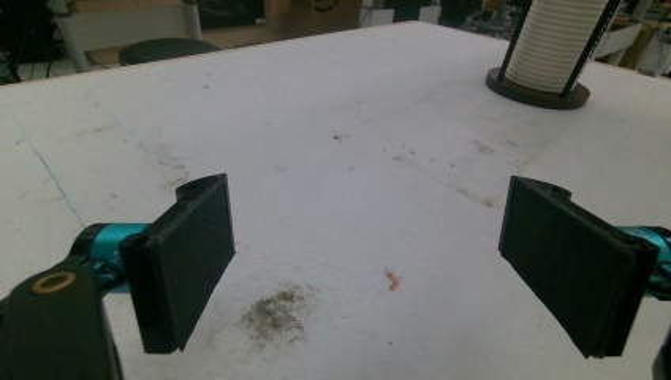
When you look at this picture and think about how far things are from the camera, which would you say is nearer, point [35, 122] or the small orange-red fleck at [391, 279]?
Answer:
The small orange-red fleck at [391, 279] is the nearer one.
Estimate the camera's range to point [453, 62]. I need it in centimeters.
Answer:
Roughly 46.8 cm from the viewpoint.
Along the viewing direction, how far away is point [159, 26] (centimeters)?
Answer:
I'd estimate 161.4 cm.
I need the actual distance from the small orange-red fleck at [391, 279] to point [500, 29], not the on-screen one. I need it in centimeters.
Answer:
409.5 cm
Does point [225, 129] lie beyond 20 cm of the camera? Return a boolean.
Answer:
true
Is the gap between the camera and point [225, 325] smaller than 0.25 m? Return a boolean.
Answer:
true
